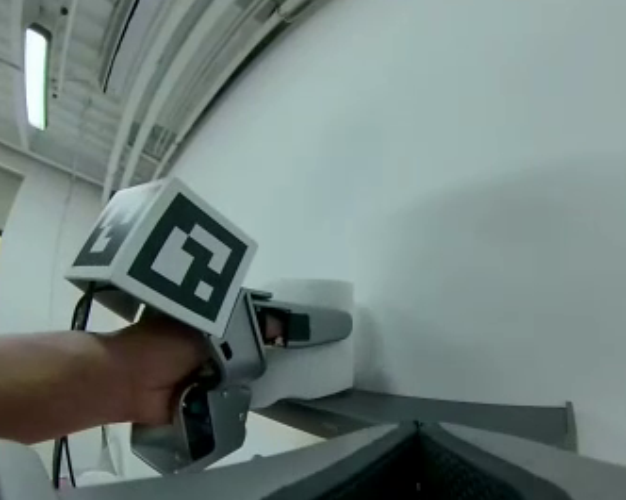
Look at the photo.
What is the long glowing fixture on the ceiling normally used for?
It is used to light up the room.

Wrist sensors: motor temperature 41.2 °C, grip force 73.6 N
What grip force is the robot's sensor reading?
The grip force reading is 73.6 N.

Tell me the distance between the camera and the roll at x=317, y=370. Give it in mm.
The depth of the roll at x=317, y=370 is 248 mm.

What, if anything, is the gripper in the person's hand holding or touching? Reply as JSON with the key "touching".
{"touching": "white roll"}

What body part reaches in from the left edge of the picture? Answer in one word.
Arm

